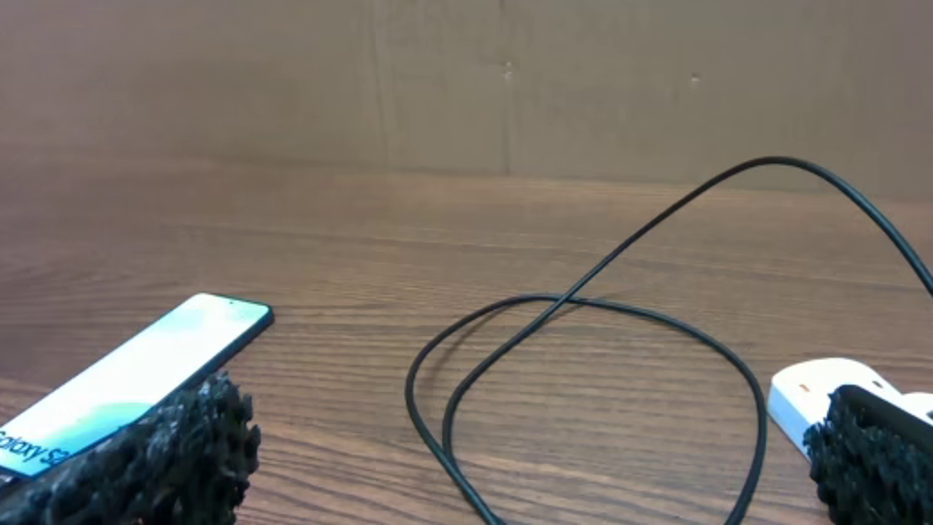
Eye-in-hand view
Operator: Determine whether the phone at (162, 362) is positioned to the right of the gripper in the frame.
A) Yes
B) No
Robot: B
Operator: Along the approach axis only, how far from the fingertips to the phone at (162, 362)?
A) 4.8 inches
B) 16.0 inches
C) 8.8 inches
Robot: C
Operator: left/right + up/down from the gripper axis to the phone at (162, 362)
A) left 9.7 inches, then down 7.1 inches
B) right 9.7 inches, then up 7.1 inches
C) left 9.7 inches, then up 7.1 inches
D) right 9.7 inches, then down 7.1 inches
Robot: A
